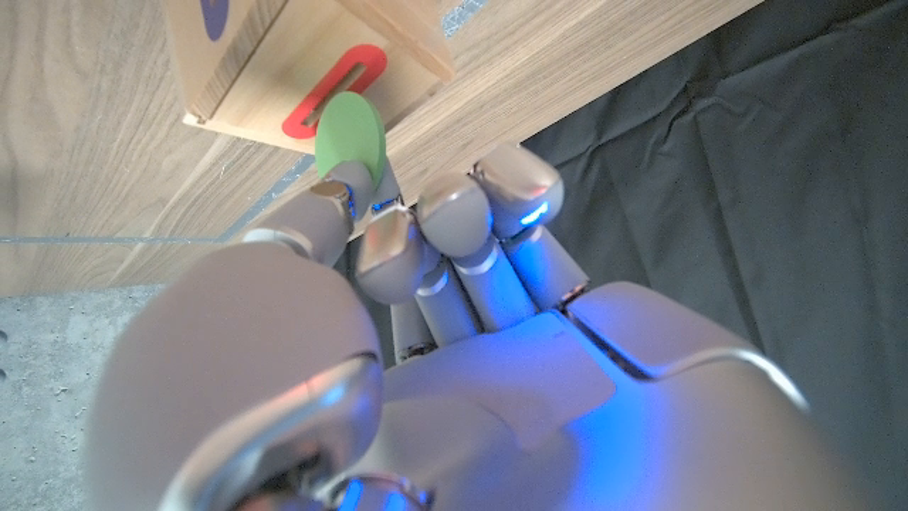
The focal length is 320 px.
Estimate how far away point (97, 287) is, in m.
0.500
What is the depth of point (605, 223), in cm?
46.4
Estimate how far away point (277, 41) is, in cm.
11.1
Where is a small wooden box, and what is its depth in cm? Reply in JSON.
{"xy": [270, 54], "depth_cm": 11.5}
